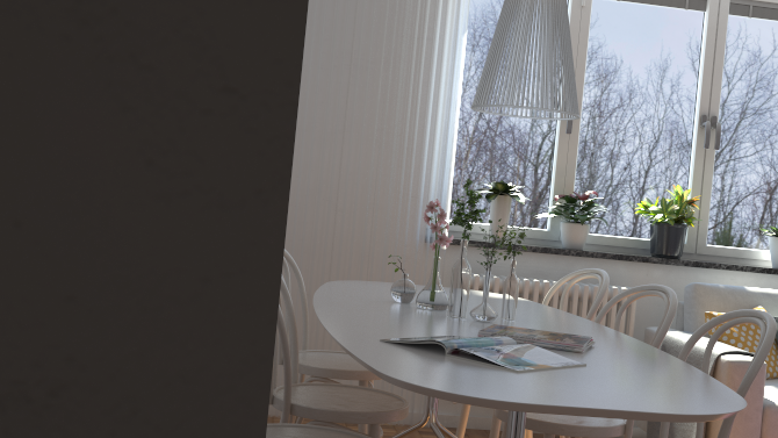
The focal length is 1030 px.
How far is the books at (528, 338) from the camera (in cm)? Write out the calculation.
Edge pixels: (479, 331), (592, 346)
Real size ≈ 29.9 cm
Size in pixels = √((592 - 479)² + (346 - 331)²) = 114 px
Depth = focal length × real size / size in pixels = 1030 × 29.9 / 114 = 270.1 cm
